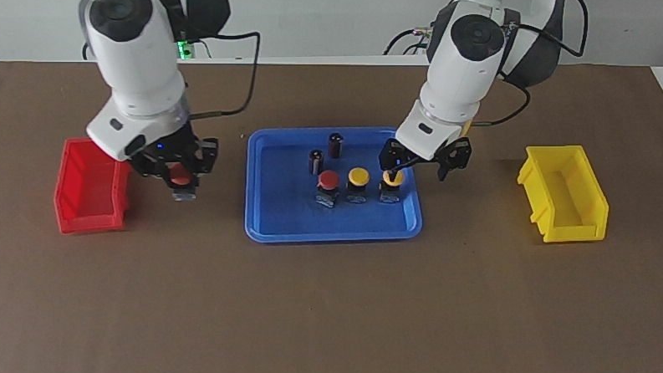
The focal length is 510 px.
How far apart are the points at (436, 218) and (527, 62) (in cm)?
38.0
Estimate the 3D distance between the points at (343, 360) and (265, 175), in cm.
38.8
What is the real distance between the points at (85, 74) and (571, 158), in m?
1.088
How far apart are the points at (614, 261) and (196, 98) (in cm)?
91.6
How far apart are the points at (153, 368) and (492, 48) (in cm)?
70.3
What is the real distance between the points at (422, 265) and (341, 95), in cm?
44.1
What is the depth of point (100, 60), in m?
0.566
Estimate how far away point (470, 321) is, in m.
0.884
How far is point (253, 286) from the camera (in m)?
0.915
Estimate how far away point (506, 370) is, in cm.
83.8
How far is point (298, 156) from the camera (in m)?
1.077
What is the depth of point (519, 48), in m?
0.714
